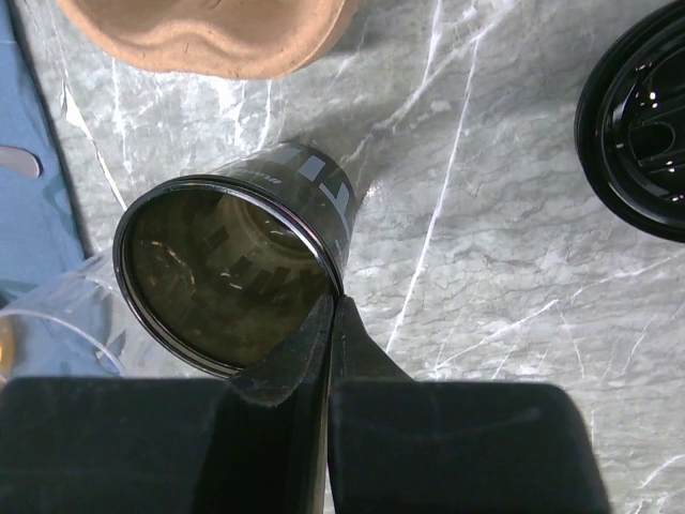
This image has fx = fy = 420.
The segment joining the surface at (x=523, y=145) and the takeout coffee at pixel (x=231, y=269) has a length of 6.2 in.
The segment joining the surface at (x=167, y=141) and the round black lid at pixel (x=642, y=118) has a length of 9.1 in.
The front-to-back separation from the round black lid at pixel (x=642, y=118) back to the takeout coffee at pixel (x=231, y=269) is 1.7 in.
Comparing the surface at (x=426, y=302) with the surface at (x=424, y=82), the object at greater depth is the surface at (x=426, y=302).
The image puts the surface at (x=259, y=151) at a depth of 8.8 in.
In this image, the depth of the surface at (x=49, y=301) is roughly 8.1 in.
